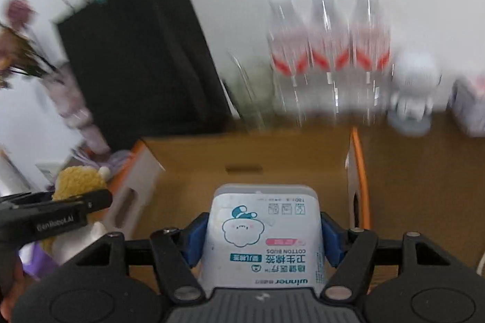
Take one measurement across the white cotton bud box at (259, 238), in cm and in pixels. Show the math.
True size ≈ 5.4 cm
Endpoints: (205, 239), (323, 238)
Apparent size = √((323 − 205)² + (239 − 238)²) = 118 px
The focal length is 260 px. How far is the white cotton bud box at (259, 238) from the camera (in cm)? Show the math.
Distance = focal length × true size ÷ apparent size = 260 × 5.4 ÷ 118 = 11.9 cm
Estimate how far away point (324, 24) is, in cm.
32.3
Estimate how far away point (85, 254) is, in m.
0.067
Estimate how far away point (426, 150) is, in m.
0.348
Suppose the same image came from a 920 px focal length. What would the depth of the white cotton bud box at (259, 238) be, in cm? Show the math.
Distance = focal length × true size ÷ apparent size = 920 × 5.4 ÷ 118 = 42.1 cm
